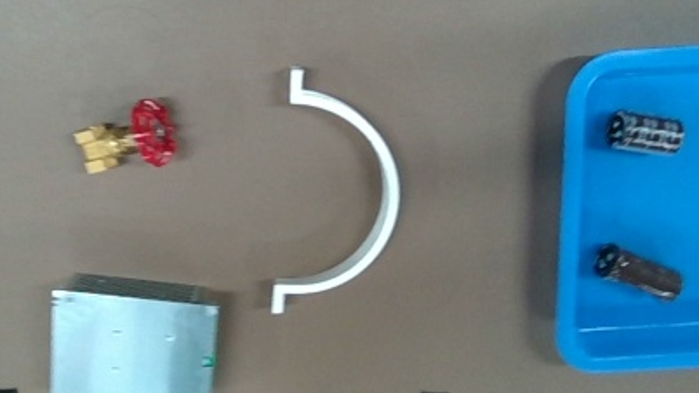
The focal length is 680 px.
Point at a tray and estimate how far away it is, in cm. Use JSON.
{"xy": [698, 211], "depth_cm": 54.8}
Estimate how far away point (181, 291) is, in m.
0.555
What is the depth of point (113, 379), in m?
0.547
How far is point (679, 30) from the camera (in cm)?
51.7
